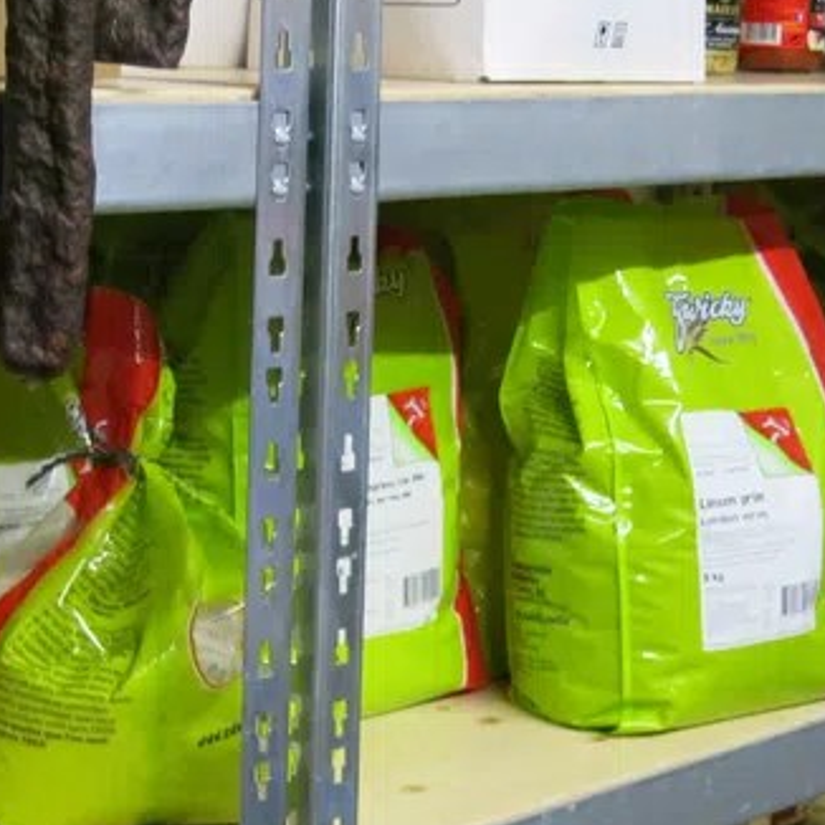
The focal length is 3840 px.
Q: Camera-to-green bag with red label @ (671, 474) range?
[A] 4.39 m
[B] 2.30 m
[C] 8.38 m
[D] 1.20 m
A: [B] 2.30 m
